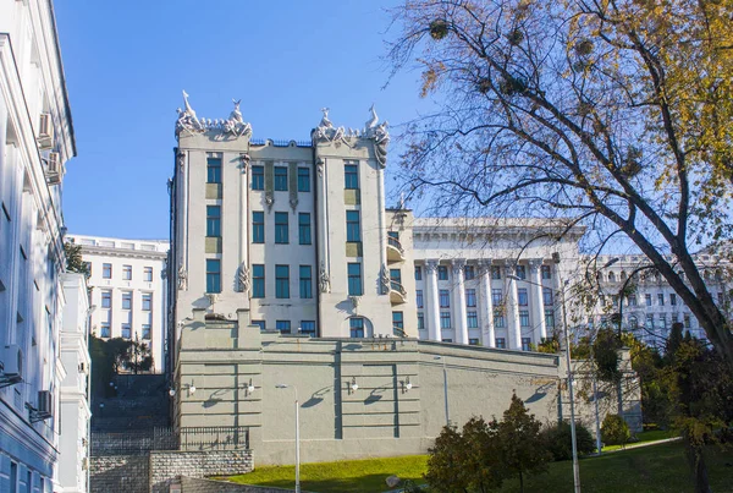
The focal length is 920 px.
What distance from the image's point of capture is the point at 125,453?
43.8 m

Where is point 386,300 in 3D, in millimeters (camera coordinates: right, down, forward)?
(1168, 3115, 53375)

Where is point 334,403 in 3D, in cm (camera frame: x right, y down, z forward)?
(-161, 779, 4588)

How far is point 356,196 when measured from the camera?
54.8 meters

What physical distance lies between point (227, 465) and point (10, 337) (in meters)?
24.5

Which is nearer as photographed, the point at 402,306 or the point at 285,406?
the point at 285,406

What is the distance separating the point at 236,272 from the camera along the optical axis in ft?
171

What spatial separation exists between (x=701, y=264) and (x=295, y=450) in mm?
30812

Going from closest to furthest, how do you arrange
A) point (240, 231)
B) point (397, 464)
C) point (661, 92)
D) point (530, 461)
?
point (661, 92) → point (530, 461) → point (397, 464) → point (240, 231)

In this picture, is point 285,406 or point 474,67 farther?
point 285,406

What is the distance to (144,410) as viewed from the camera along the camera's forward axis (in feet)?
198

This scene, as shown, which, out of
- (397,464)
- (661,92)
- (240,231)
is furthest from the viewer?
(240,231)

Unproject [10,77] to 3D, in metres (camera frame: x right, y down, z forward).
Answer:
(-6.80, -3.22, 17.58)

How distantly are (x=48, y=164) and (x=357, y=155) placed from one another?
3054 centimetres

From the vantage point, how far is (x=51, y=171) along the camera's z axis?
85.4ft

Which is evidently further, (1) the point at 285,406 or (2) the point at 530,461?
(1) the point at 285,406

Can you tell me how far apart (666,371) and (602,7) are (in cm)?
705

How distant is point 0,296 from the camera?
18.4 m

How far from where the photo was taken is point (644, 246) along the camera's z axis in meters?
15.8

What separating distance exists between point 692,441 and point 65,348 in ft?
86.3

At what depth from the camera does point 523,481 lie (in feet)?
117

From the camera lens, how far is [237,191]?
53.4 metres

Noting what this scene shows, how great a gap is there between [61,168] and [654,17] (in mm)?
20489
